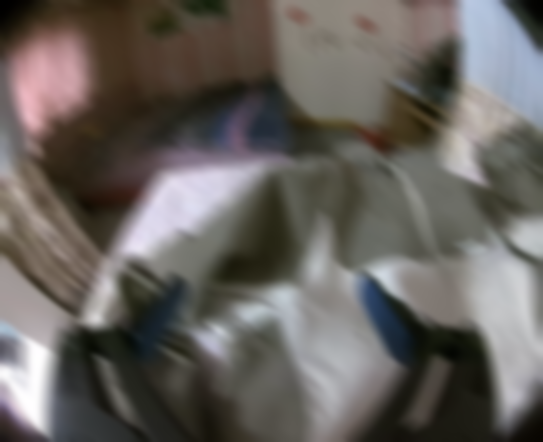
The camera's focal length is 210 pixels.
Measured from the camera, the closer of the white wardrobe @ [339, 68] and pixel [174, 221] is pixel [174, 221].
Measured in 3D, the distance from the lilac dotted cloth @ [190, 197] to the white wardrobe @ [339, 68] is 2362 millimeters.
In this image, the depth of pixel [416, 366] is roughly 41 millimeters.
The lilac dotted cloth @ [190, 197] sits 348 millimeters from the camera.
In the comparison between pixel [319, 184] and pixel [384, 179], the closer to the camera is pixel [319, 184].
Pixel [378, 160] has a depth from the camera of 307 millimeters.
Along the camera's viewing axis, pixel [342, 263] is 209 millimeters out.
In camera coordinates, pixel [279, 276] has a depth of 188 millimeters.
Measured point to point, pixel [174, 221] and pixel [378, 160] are 346 millimeters apart.
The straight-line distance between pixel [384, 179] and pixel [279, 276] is 217 millimeters.
